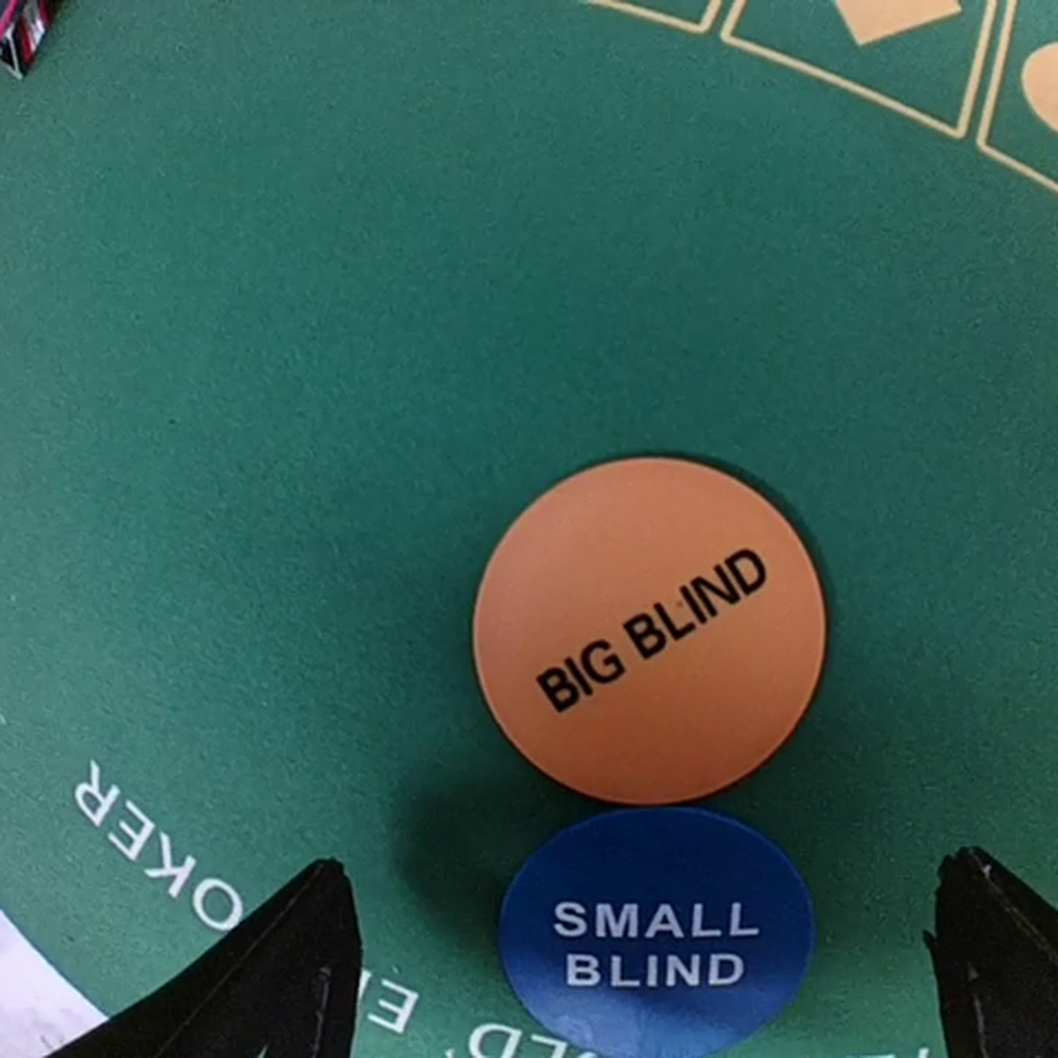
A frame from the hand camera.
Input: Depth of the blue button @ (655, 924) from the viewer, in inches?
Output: 4.1 in
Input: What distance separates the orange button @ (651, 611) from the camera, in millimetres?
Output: 103 mm
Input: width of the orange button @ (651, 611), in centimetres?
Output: 4.9 cm
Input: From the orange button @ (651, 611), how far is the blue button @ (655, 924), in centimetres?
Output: 4.8 cm
